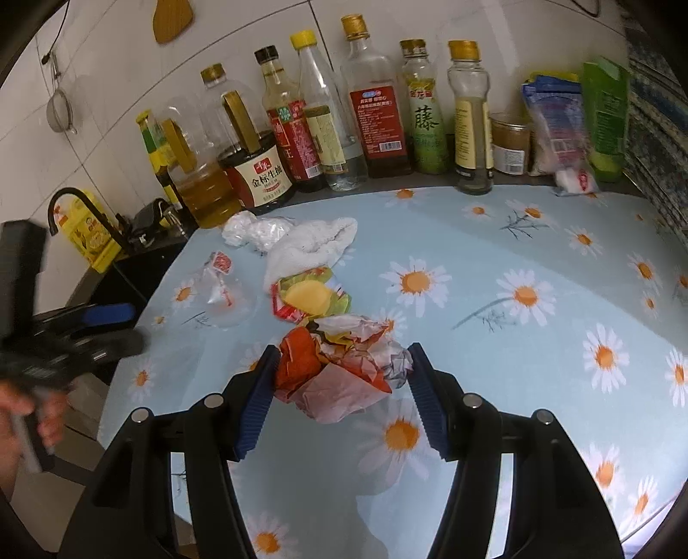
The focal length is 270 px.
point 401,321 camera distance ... 214 millimeters
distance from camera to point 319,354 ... 96 millimeters
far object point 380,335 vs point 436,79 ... point 436,79
